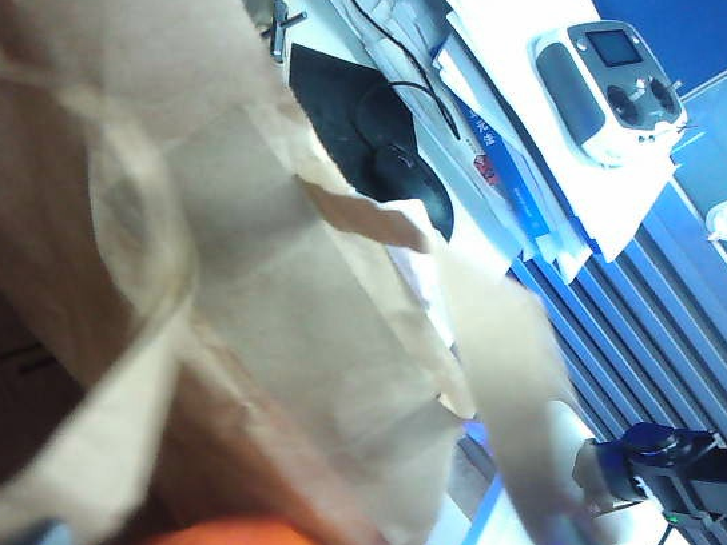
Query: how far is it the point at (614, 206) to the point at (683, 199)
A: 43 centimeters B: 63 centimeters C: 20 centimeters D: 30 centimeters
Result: D
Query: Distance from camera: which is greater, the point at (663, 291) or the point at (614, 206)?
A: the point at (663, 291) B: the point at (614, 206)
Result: A
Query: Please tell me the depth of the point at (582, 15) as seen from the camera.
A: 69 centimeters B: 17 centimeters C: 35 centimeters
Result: A
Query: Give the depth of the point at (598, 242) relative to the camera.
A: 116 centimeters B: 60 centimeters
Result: B
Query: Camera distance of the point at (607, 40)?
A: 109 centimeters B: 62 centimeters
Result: B
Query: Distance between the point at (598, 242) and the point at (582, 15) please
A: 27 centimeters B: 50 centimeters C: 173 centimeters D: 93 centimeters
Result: A
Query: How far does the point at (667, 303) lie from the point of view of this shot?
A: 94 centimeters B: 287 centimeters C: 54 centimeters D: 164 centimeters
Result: A
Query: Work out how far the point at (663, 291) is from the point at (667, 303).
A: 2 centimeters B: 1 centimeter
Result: A
